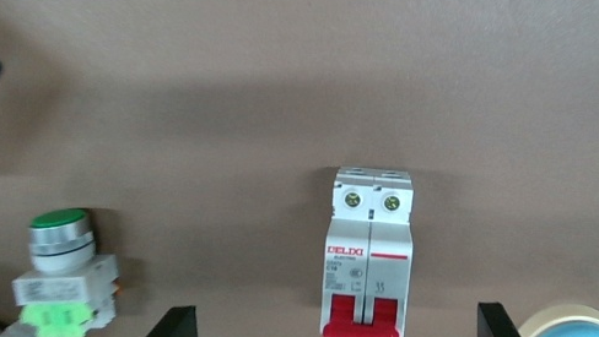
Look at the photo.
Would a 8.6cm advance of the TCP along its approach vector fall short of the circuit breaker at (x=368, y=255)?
No
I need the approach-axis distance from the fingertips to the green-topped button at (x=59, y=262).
7.9cm
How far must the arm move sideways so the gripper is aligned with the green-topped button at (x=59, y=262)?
Left by 14.7cm
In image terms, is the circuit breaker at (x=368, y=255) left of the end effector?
No
